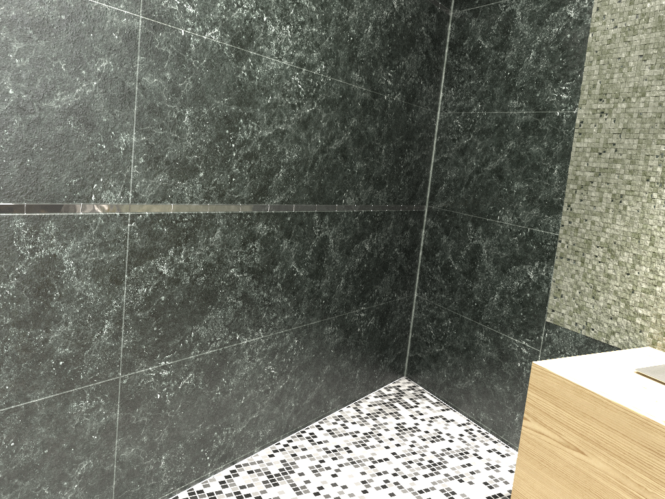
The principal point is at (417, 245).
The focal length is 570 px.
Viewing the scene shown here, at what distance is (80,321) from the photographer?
1.65m

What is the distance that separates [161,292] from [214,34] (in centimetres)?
87

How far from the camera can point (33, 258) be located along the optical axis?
1504 mm

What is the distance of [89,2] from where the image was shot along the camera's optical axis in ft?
4.97

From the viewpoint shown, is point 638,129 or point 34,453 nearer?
point 34,453

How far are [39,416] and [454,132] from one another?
7.67 ft

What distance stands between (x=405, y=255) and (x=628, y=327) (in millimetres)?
1399

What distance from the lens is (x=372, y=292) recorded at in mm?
3041

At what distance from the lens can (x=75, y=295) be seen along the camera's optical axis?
162cm

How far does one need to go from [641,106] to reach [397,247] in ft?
4.89

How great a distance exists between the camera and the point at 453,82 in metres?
3.23

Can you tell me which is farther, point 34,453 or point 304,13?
point 304,13

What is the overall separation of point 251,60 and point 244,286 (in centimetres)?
84

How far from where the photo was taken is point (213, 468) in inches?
87.6

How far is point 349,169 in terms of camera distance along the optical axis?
2.67 metres

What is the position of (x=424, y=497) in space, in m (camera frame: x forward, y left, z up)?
(2.27, -0.03, -1.01)

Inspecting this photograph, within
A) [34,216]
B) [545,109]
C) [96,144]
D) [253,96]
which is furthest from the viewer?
[545,109]

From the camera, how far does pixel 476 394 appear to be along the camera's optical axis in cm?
300

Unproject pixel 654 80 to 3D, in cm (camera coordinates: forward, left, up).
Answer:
(219, -92, 64)

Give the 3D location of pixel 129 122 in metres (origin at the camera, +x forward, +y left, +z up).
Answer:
(1.67, 0.85, 0.36)

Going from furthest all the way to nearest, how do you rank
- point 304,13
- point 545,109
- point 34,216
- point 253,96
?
point 545,109
point 304,13
point 253,96
point 34,216

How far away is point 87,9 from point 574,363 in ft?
5.77

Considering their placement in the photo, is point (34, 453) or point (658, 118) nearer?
point (34, 453)
